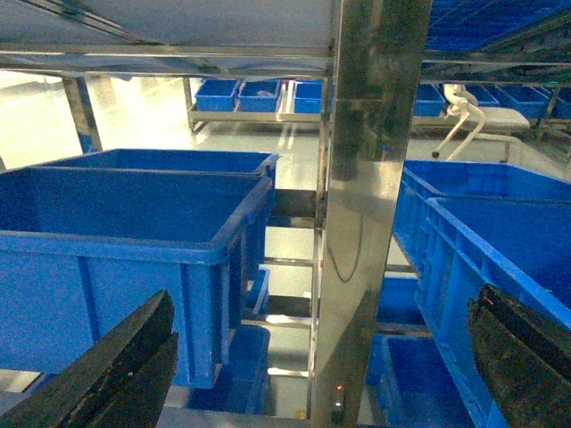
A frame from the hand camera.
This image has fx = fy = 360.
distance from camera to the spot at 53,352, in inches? About 15.3 in.
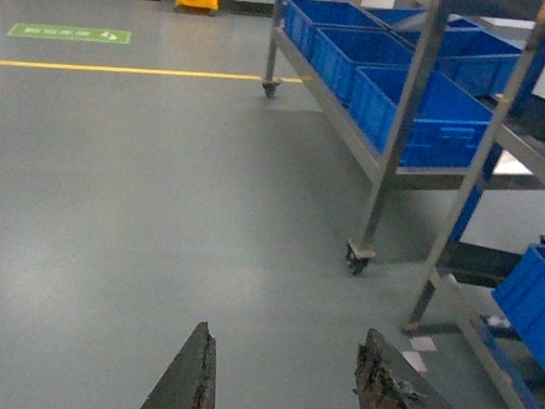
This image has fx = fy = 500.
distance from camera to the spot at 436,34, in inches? About 49.4 in.
